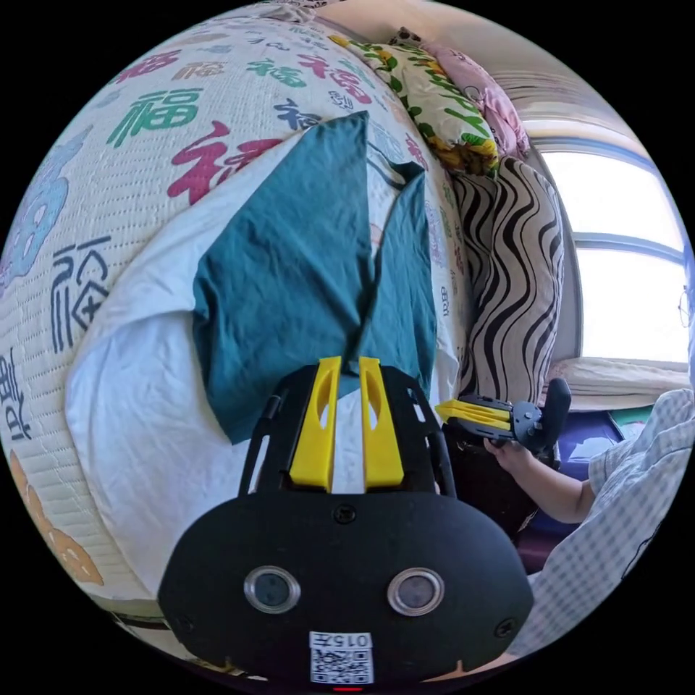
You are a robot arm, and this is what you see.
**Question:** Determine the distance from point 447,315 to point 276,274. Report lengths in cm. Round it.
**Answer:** roughly 39 centimeters

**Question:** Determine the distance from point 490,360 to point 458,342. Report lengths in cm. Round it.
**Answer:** roughly 11 centimeters

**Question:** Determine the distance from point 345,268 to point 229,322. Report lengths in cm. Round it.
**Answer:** roughly 12 centimeters

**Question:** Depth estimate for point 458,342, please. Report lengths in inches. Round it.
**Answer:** roughly 20 inches

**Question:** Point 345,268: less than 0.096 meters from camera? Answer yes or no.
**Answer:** no

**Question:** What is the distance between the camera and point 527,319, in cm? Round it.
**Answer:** roughly 43 centimeters

